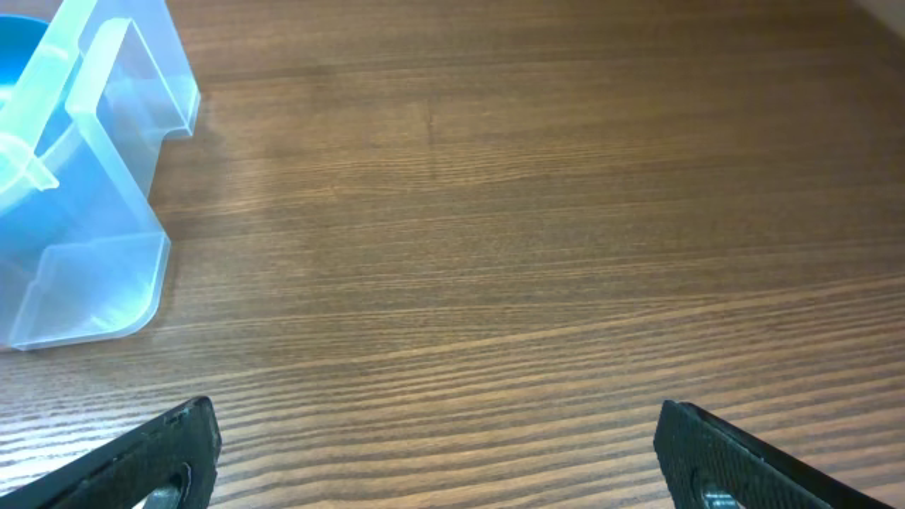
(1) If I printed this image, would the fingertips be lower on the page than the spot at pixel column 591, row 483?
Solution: no
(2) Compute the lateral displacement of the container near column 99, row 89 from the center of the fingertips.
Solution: 181 millimetres left
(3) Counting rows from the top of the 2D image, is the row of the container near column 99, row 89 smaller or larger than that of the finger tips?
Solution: smaller
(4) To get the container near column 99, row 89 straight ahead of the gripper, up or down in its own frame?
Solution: up
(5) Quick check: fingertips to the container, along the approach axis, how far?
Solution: about 175 millimetres
